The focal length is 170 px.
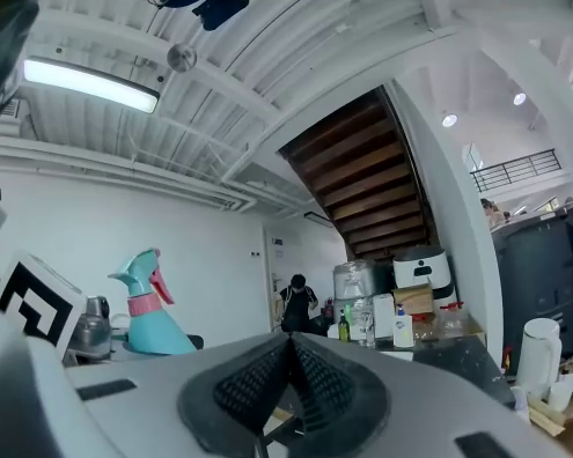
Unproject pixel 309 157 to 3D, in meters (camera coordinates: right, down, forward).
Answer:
(0.276, -0.878, 2.090)

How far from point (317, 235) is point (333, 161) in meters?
2.63

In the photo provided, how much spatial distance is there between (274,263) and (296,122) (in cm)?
233.5

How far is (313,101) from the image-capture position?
1351 mm

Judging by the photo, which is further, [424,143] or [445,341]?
[424,143]

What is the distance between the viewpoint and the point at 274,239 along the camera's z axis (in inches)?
132.52

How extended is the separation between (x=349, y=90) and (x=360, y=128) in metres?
0.51

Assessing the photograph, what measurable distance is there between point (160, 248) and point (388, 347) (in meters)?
2.51

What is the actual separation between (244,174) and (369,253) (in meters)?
2.39

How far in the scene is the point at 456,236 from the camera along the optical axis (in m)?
1.03

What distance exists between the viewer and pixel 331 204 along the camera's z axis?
2.32m

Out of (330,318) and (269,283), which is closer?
(330,318)

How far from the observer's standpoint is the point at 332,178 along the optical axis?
209.8 cm

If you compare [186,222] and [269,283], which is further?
[269,283]

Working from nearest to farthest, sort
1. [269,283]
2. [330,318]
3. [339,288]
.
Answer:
[339,288] < [330,318] < [269,283]

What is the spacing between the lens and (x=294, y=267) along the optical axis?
11.413 feet

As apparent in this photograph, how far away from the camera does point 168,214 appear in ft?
7.13

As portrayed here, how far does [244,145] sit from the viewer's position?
2038mm

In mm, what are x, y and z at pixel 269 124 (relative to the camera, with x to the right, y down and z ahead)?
(-176, -1027, 1611)

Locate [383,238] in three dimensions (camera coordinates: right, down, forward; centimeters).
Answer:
(154.8, 13.3, 255.7)

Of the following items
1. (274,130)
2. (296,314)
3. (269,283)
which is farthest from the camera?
(269,283)

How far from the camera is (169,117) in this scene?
1453mm

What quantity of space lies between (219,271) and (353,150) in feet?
7.75
